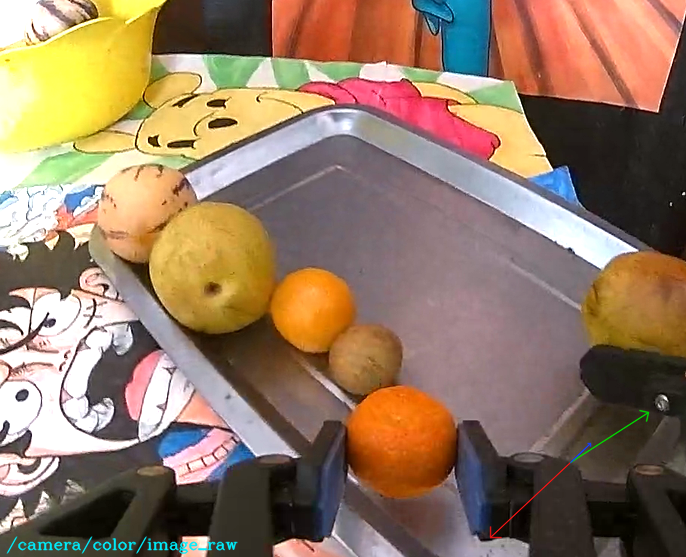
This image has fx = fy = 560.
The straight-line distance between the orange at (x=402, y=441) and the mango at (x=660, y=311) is 3.7 inches.
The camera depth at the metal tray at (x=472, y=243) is 11.1 inches.
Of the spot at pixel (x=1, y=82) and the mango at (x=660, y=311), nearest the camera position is the mango at (x=660, y=311).
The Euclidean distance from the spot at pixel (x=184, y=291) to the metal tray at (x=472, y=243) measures 5.8 inches.
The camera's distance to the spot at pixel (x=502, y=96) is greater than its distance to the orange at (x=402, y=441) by 13.4 inches.
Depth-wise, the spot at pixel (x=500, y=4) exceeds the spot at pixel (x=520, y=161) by 11.9 inches.
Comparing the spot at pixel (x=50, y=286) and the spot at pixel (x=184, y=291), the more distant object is the spot at pixel (x=50, y=286).
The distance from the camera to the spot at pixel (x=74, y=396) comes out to 8.4 inches.
